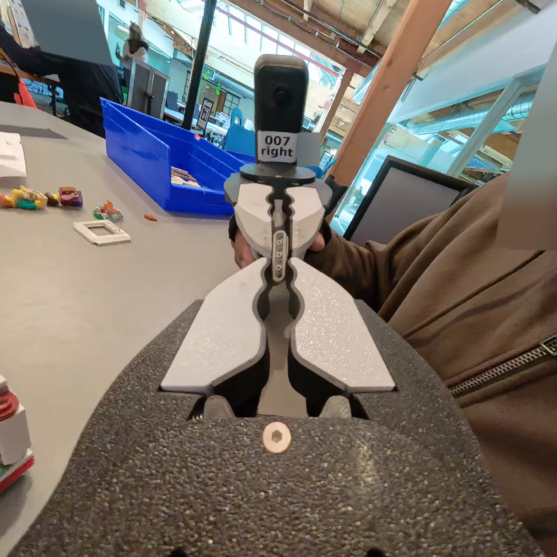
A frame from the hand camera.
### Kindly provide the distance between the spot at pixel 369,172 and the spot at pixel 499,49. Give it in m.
2.12 metres.

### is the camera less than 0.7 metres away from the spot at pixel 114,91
No.

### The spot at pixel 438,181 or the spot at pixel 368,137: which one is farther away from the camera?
The spot at pixel 368,137.

